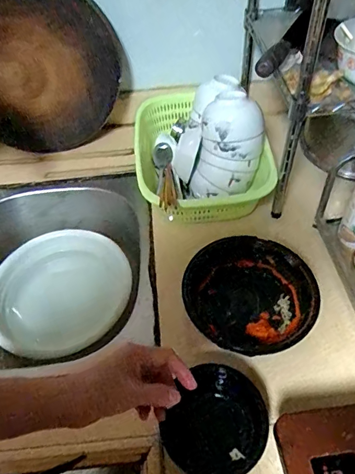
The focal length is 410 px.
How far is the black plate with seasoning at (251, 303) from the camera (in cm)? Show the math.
Edge pixels: (182, 298), (320, 298)
True span: about 20.6 cm
Span in pixels = 320 - 182 = 138 px
Distance = focal length * true span / span in pixels = 410 * 20.6 / 138 = 61.2 cm
